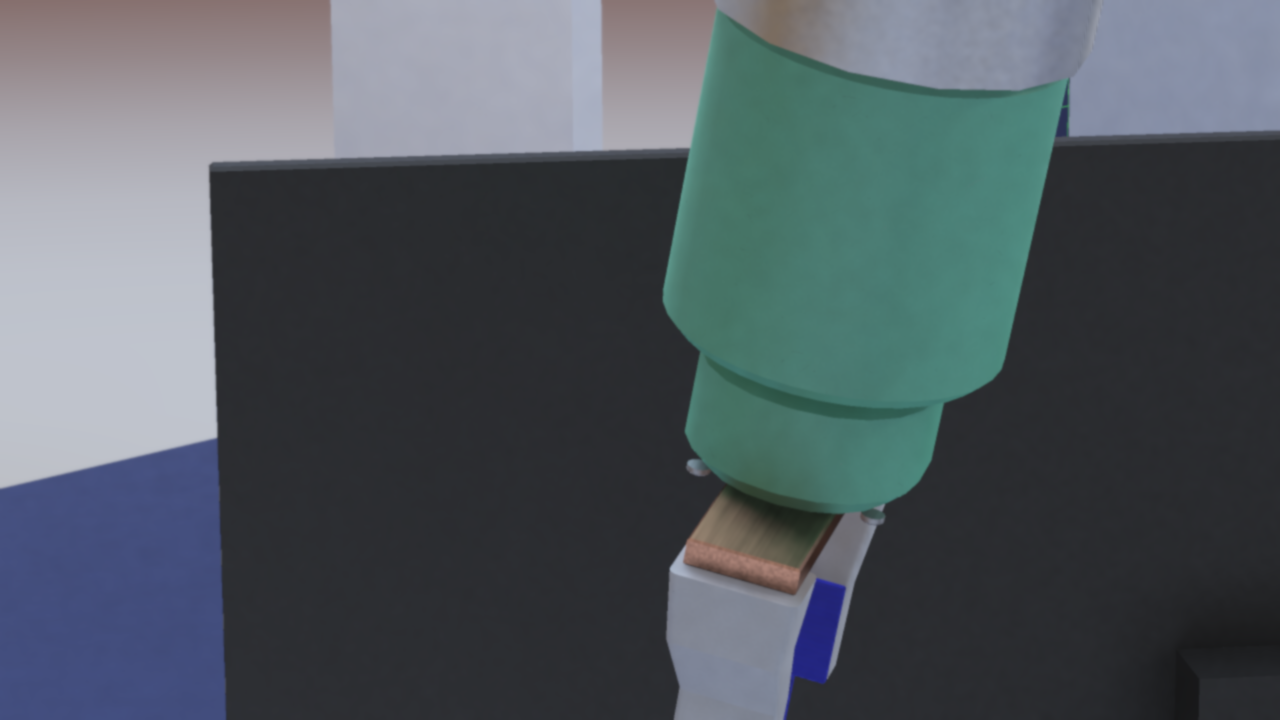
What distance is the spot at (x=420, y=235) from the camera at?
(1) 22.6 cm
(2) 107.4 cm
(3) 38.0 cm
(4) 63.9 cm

(2)

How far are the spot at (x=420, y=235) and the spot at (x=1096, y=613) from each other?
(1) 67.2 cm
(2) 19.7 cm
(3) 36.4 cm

(2)

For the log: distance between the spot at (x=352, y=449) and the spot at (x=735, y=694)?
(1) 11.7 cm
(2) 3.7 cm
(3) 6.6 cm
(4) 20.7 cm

(4)

